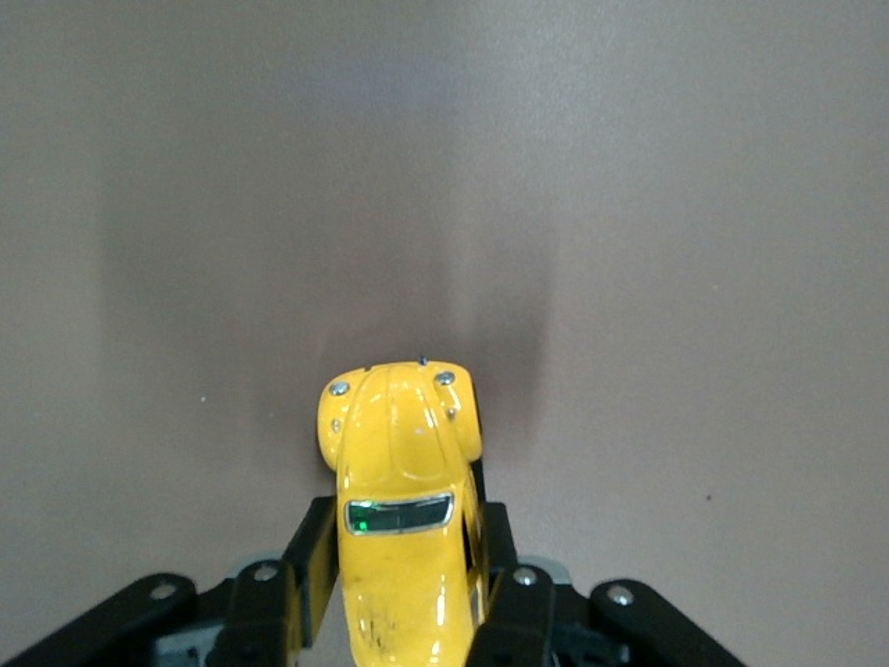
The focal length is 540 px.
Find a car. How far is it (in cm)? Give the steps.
Location: (400, 516)
Edges: (338, 527), (478, 505)
Size in pixels = sqrt((478 - 338)**2 + (527 - 505)**2) = 142 px
Physical size ~ 3.7 cm
Distance = focal length * physical size / size in pixels = 540 * 3.7 / 142 = 14.1 cm
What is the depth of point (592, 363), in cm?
17.4
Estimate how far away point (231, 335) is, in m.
0.171
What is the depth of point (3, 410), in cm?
17.1
